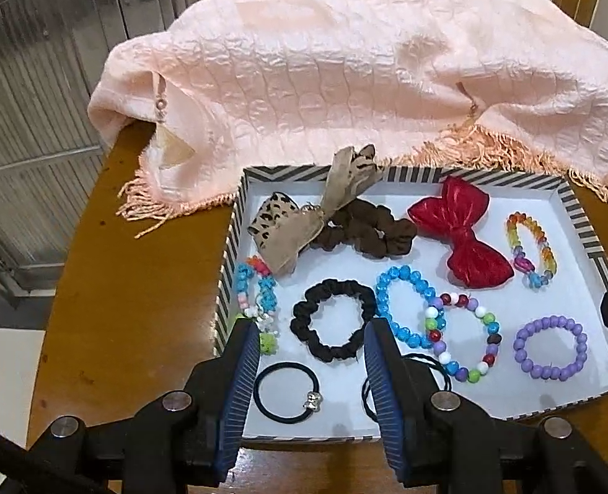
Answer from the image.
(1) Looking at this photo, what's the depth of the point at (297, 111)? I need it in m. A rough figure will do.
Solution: around 0.39 m
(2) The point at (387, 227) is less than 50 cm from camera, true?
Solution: yes
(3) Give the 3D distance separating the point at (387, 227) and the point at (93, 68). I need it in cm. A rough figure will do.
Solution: around 68 cm
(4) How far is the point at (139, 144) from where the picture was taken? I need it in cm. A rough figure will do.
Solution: around 42 cm
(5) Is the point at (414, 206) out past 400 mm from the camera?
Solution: no
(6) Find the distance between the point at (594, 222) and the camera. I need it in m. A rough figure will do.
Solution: around 0.34 m
